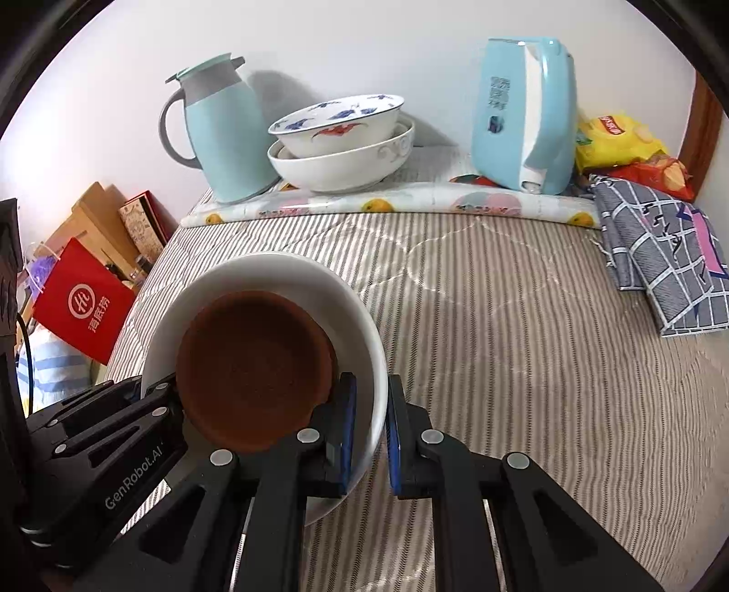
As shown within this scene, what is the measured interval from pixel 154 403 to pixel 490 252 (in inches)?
11.43

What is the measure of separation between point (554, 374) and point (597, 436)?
68 millimetres

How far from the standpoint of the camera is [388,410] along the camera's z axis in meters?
0.093

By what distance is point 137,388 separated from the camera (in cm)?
10.5

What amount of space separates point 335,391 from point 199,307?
84 millimetres

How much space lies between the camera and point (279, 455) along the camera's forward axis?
68 millimetres

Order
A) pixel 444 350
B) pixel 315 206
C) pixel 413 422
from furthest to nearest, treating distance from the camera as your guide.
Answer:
pixel 315 206, pixel 444 350, pixel 413 422

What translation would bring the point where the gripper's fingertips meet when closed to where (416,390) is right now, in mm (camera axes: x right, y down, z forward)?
(33, 23, 74)

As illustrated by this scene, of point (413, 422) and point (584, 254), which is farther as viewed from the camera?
point (584, 254)

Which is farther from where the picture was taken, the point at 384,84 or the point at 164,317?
the point at 384,84

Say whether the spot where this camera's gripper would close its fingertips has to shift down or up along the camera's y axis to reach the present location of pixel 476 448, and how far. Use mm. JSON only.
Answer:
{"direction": "down", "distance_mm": 62}

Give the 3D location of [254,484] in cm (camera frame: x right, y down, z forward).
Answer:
(-3.2, 4.8, 6.2)

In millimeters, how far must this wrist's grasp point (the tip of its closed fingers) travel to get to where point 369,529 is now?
117

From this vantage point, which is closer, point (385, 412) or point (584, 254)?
point (385, 412)

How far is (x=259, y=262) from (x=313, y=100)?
1.316 ft

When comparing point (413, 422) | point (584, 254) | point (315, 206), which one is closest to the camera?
point (413, 422)

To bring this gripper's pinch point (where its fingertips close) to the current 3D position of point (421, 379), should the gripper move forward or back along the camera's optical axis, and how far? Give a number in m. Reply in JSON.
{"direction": "forward", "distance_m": 0.078}

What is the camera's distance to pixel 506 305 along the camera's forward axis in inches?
8.99

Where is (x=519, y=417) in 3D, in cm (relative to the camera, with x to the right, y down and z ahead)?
(11.1, 8.0, 17.7)

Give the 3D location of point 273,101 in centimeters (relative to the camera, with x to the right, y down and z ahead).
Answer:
(-16.5, -35.5, 35.9)

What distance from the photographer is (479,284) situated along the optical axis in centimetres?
24.4

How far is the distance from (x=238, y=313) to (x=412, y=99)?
419 millimetres

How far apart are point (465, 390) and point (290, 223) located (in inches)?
10.96

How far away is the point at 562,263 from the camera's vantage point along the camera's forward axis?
9.49 inches

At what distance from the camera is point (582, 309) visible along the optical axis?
211mm

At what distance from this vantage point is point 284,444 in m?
0.073

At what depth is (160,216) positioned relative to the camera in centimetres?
59.9
